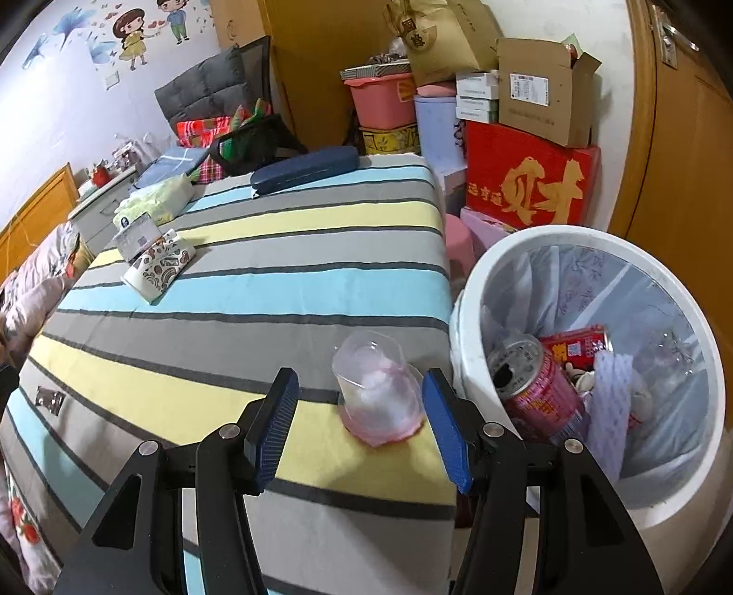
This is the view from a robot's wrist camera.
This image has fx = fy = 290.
So which is further, point (249, 324) or point (245, 231)? Answer: point (245, 231)
What is the depth value of the point at (537, 390)? Answer: 13.5 centimetres
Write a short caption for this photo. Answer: Robot gripper reaching over a striped tablecloth
Give me the range from the camera to the white bin at (462, 368). Answer: 13.6 centimetres
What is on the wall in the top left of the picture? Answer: There are cartoon drawings of two children on the wall there.
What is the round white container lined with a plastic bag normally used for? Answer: It is used for collecting rubbish.
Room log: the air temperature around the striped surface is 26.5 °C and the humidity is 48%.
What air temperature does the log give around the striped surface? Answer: 26.5 °C
